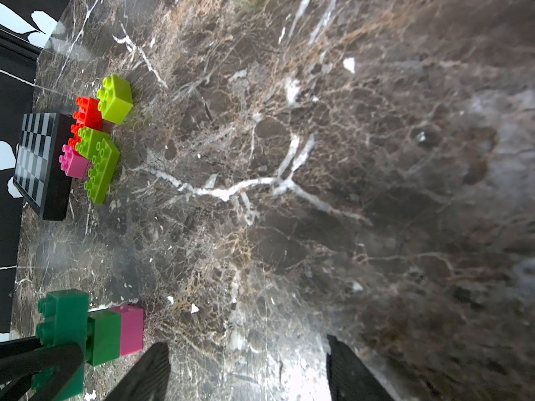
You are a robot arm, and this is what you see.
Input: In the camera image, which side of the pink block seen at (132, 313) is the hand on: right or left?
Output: right
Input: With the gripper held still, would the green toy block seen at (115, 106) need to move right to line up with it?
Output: yes
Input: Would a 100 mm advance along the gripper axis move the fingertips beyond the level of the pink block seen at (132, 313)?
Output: yes
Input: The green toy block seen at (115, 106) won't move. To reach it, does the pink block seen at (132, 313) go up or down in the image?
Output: up
